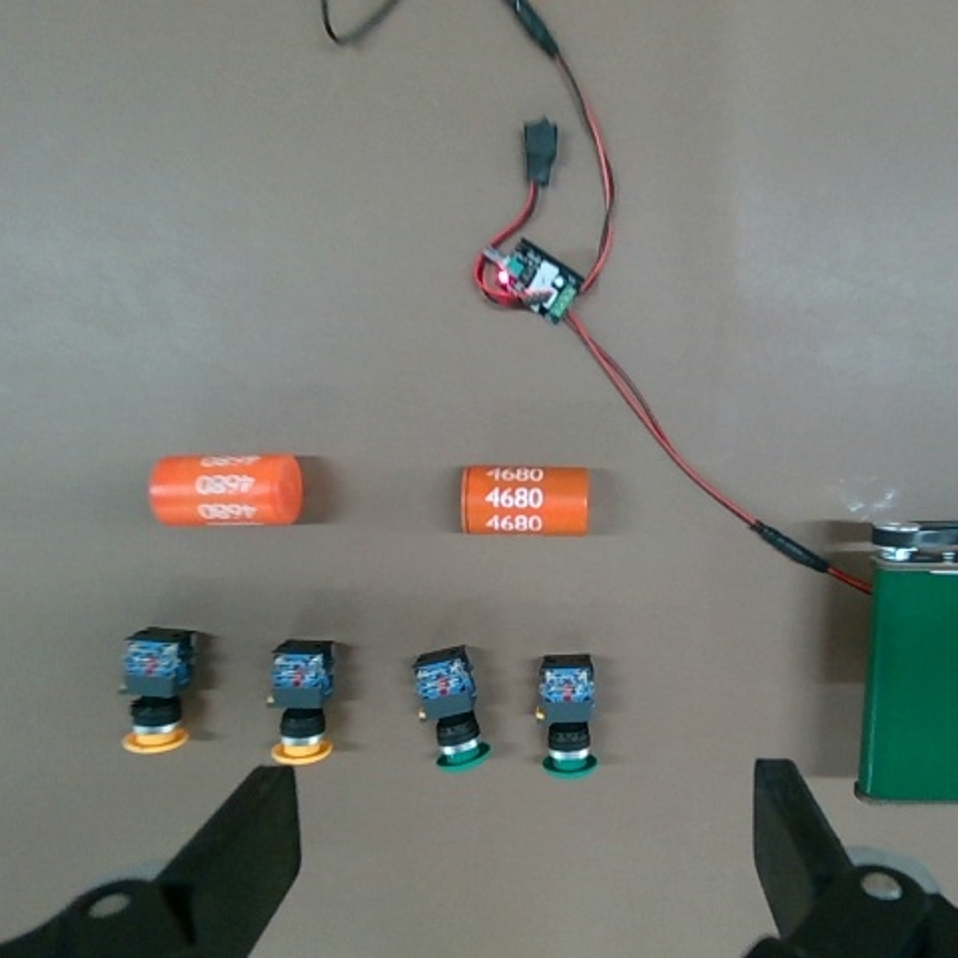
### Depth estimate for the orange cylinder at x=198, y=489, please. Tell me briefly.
478 millimeters from the camera.

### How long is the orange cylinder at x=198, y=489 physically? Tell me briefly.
Around 90 millimeters long.

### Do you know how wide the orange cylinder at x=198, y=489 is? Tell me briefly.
Best guess: 43 millimeters.

